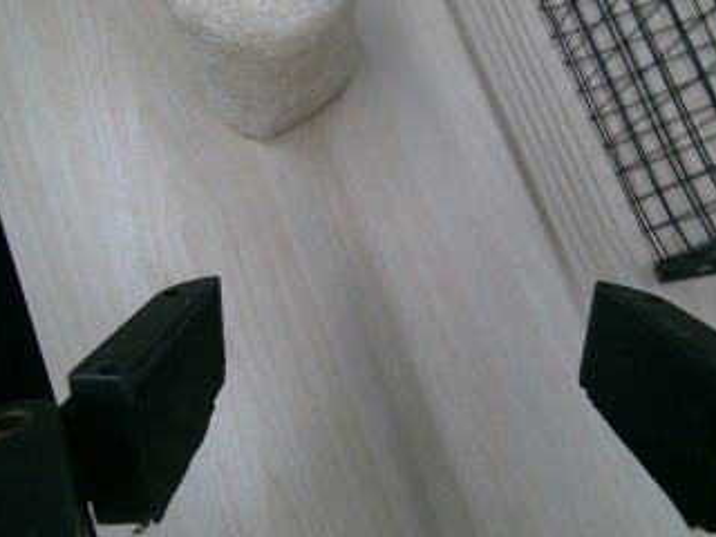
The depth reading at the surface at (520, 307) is 20 cm.
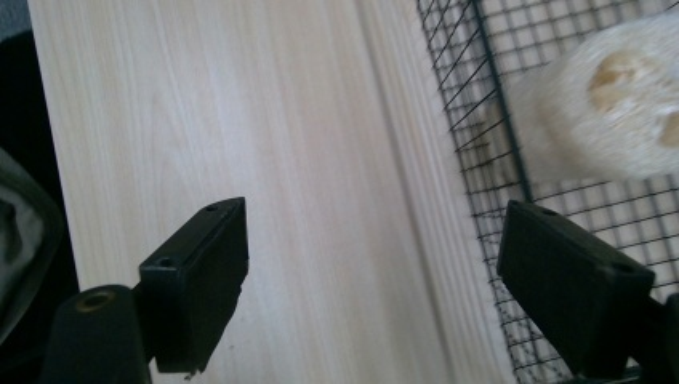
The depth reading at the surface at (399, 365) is 20 cm.
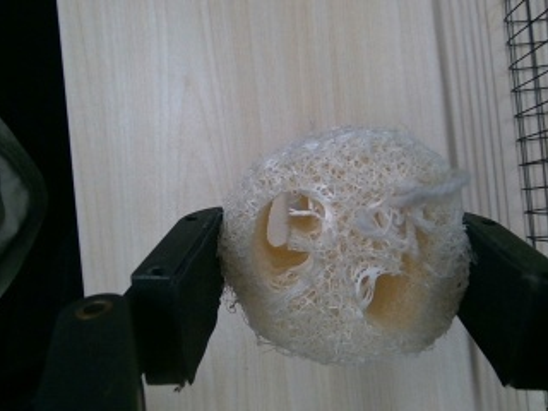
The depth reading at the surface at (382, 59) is 20 cm.
